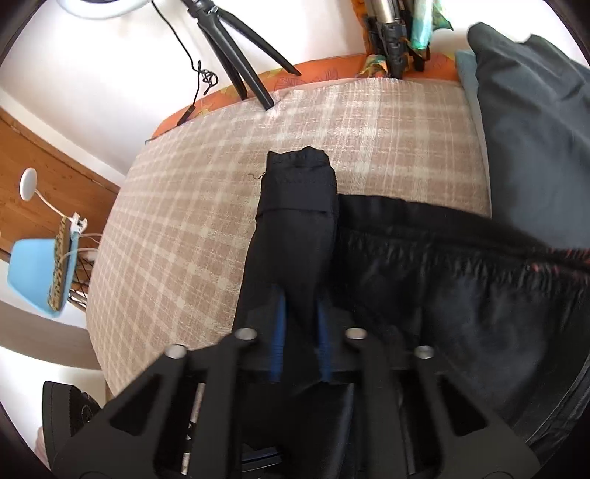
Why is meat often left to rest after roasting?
Resting lets the juices settle so that less is lost when the meat is cut.
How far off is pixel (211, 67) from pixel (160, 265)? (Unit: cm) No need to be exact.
36 cm
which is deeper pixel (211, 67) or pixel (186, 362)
pixel (211, 67)
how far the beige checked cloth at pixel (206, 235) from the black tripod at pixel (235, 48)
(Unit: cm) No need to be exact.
22 cm
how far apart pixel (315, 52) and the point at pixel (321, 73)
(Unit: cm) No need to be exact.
5 cm
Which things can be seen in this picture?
Checked cloth, black fabric, grey fabric, tripod, cable, gripper
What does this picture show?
A black gripper is positioned over dark fabric lying on a light checked cloth, with tripod legs and a grey piece of fabric behind.
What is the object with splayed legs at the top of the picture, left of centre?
It is a black tripod.
